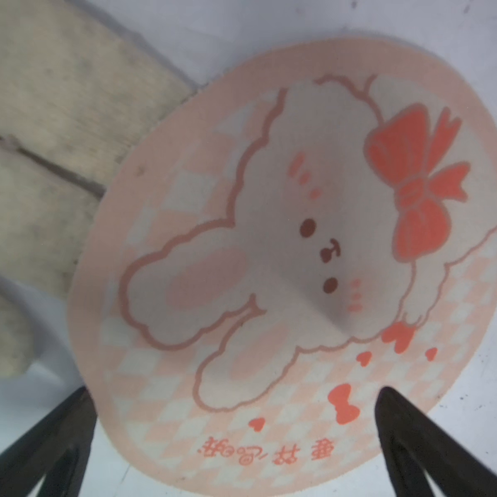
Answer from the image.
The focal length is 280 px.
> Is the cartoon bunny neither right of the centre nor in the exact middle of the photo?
no
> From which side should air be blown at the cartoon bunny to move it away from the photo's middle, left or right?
left
